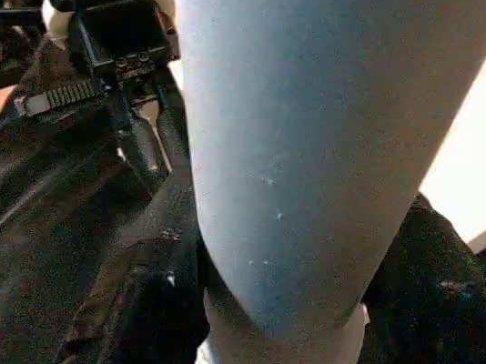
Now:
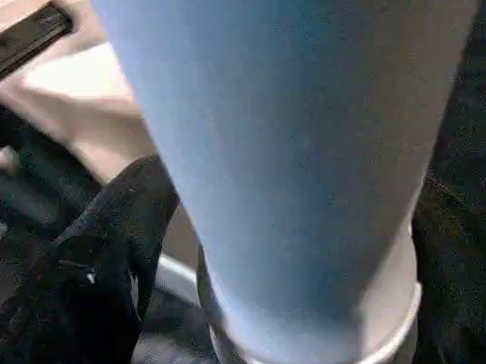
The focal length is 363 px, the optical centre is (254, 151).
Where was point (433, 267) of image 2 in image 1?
on the gripper
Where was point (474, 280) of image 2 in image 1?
on the gripper
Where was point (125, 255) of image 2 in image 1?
on the gripper
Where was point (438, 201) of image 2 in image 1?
on the gripper
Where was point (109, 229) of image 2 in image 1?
on the gripper
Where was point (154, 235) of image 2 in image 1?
on the gripper
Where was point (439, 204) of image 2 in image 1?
on the gripper
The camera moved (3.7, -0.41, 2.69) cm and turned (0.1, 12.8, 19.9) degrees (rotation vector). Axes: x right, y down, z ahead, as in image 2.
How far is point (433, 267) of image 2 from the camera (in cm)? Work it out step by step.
In image 1: it moves with the camera, so can't triangulate
Depth by eye: about 7.1 cm
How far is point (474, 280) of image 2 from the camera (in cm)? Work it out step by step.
In image 1: it moves with the camera, so can't triangulate
Depth by eye: about 6.4 cm
